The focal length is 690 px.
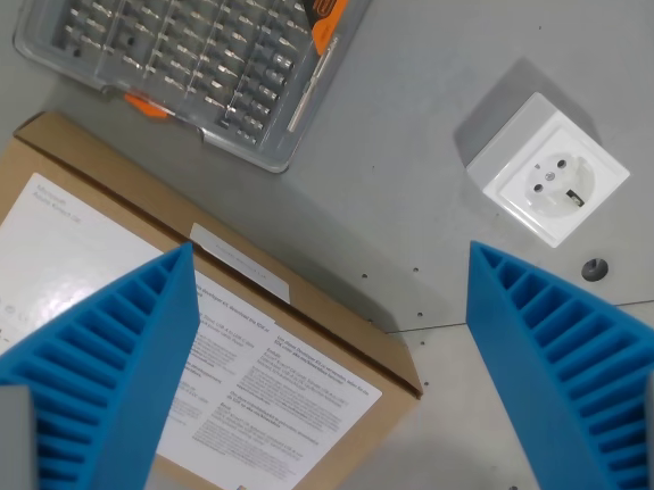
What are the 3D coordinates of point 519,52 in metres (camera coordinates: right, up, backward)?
(0.115, 0.115, -0.417)

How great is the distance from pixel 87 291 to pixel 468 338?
0.870 feet

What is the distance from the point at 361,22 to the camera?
40.7cm

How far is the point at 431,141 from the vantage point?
1.443 ft

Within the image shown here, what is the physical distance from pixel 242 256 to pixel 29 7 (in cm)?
18.6

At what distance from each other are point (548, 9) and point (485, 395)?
0.913ft

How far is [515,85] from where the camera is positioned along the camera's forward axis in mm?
425

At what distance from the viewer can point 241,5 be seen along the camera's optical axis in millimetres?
391

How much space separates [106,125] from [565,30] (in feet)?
0.933

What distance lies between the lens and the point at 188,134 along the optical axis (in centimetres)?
43.6

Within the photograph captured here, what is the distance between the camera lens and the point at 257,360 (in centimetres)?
43.6

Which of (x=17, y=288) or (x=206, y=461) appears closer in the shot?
(x=17, y=288)

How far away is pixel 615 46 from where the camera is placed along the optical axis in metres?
0.416

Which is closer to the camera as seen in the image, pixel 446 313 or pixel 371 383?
pixel 371 383

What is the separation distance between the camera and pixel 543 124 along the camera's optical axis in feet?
1.286

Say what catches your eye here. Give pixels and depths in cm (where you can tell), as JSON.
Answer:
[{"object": "brown cardboard box", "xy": [41, 157], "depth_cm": 37.9}, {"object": "white socket", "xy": [548, 171], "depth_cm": 41.1}, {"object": "clear plastic bit case", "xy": [195, 49]}]

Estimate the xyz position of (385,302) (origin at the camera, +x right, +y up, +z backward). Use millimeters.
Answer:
(41, -42, -489)
